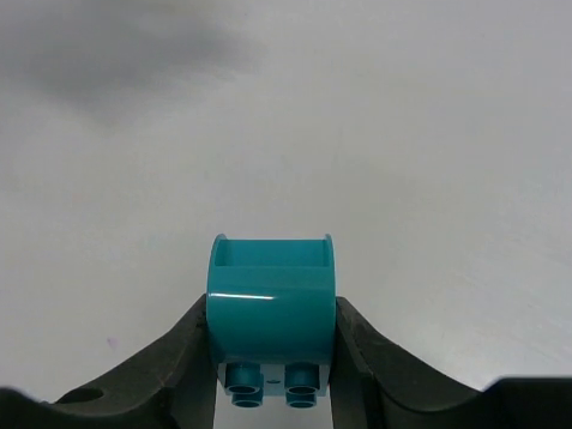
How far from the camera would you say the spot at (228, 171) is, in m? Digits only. 0.312
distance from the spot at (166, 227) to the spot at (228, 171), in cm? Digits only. 5.4
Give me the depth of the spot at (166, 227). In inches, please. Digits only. 12.1
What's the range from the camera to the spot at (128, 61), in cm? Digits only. 36.7
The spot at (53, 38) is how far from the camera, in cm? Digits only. 39.6
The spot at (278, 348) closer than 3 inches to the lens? no
